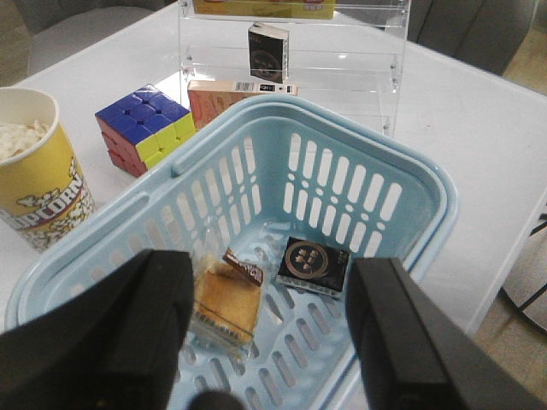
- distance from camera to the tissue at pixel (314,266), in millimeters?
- approx. 470 mm
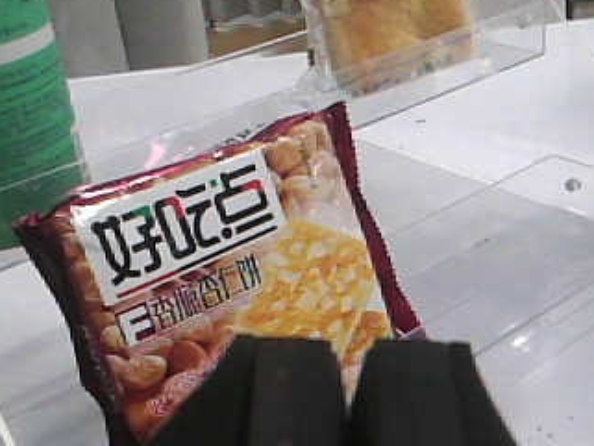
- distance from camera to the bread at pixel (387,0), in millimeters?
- approx. 442 mm
